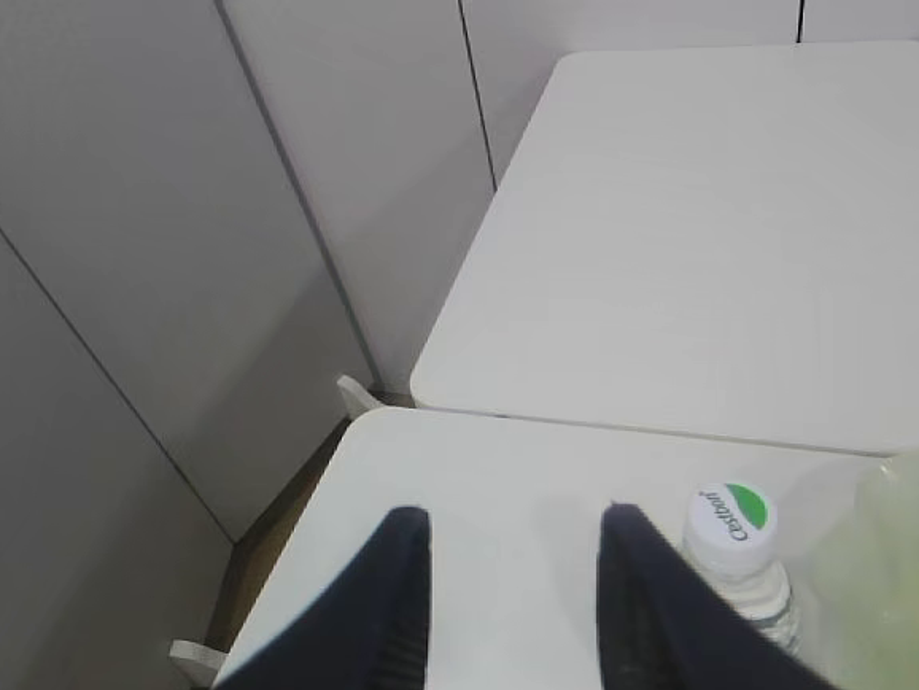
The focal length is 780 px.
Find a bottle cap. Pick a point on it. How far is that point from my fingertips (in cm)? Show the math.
Where the fingertips would meet: at (513, 561), depth ≈ 12.0 cm
Bottle cap: at (732, 517), depth ≈ 27.6 cm
Ahead = object depth - fingertip depth = 27.6 - 12.0 = 15.6 cm
Right of the fingertips ≈ 8.0 cm
Down from the fingertips ≈ 2.5 cm
Straight-line distance = √(ahead² + right² + down²) = √(15.6² + 8.0² + 2.5²) = 17.7 cm
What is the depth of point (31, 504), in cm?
90.5
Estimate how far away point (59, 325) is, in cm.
96.0
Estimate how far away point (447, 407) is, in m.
0.585
